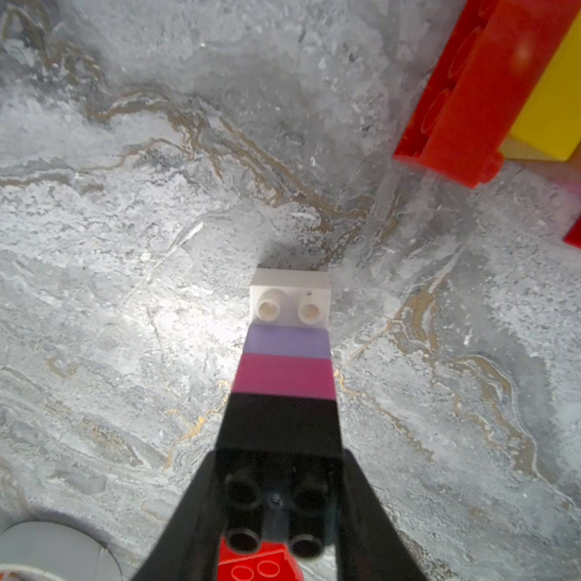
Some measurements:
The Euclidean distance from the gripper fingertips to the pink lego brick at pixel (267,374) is 1 inch.
